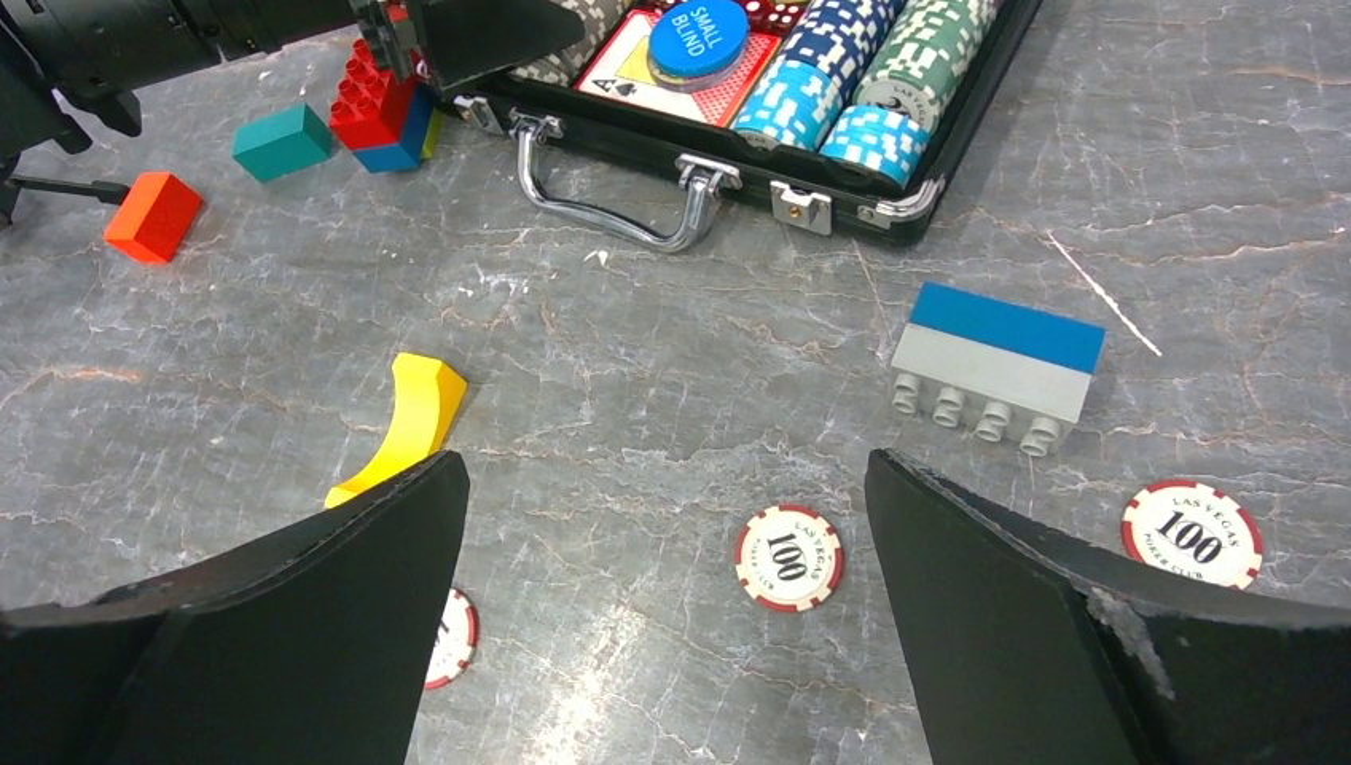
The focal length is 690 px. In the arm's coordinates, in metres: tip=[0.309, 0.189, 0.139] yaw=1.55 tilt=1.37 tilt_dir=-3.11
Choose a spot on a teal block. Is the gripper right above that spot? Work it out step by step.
Teal block: pixel (284, 142)
Going straight down, the gripper lands at: (745, 583)
Error right in the image ≈ -0.264 m
Error up in the image ≈ 0.268 m
Image right, in the arm's axes = (cos(yaw), sin(yaw)) = (cos(1.55), sin(1.55)) = (0.021, 1.000)
Image up, in the arm's axes = (-sin(yaw), cos(yaw)) = (-1.000, 0.021)
Move = error right × image right + error up × image up = -0.264 × (0.021, 1.000) + 0.268 × (-1.000, 0.021) = (-0.274, -0.258) m
Goal = tip + move = (0.309, 0.189) + (-0.274, -0.258) = (0.035, -0.069) m
Length of the move = √((-0.274)² + (-0.258)²) = 0.376 m
Lined up (within 0.02 m)? 0.376 ≥ 0.02, so no
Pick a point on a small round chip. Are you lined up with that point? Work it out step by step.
Small round chip: pixel (1189, 529)
Going straight down, the gripper lands at: (745, 583)
Error right in the image ≈ 0.154 m
Error up in the image ≈ 0.011 m
Image right, in the arm's axes = (cos(yaw), sin(yaw)) = (cos(1.55), sin(1.55)) = (0.021, 1.000)
Image up, in the arm's axes = (-sin(yaw), cos(yaw)) = (-1.000, 0.021)
Move = error right × image right + error up × image up = 0.154 × (0.021, 1.000) + 0.011 × (-1.000, 0.021) = (-0.008, 0.154) m
Goal = tip + move = (0.309, 0.189) + (-0.008, 0.154) = (0.301, 0.343) m
Length of the move = √((-0.008)² + 0.154²) = 0.154 m
Lined up (within 0.02 m)? 0.154 ≥ 0.02, so no
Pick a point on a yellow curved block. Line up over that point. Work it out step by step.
Yellow curved block: pixel (429, 386)
Going straight down, the gripper lands at: (745, 583)
Error right in the image ≈ -0.136 m
Error up in the image ≈ 0.089 m
Image right, in the arm's axes = (cos(yaw), sin(yaw)) = (cos(1.55), sin(1.55)) = (0.021, 1.000)
Image up, in the arm's axes = (-sin(yaw), cos(yaw)) = (-1.000, 0.021)
Move = error right × image right + error up × image up = -0.136 × (0.021, 1.000) + 0.089 × (-1.000, 0.021) = (-0.092, -0.134) m
Goal = tip + move = (0.309, 0.189) + (-0.092, -0.134) = (0.217, 0.055) m
Length of the move = √((-0.092)² + (-0.134)²) = 0.163 m
Lined up before moving (within 0.02 m)? 0.163 ≥ 0.02, so no
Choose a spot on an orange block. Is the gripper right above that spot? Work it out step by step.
Orange block: pixel (156, 214)
Going straight down, the gripper lands at: (745, 583)
Error right in the image ≈ -0.346 m
Error up in the image ≈ 0.230 m
Image right, in the arm's axes = (cos(yaw), sin(yaw)) = (cos(1.55), sin(1.55)) = (0.021, 1.000)
Image up, in the arm's axes = (-sin(yaw), cos(yaw)) = (-1.000, 0.021)
Move = error right × image right + error up × image up = -0.346 × (0.021, 1.000) + 0.230 × (-1.000, 0.021) = (-0.237, -0.341) m
Goal = tip + move = (0.309, 0.189) + (-0.237, -0.341) = (0.072, -0.152) m
Length of the move = √((-0.237)² + (-0.341)²) = 0.415 m
Lined up (within 0.02 m)? 0.415 ≥ 0.02, so no
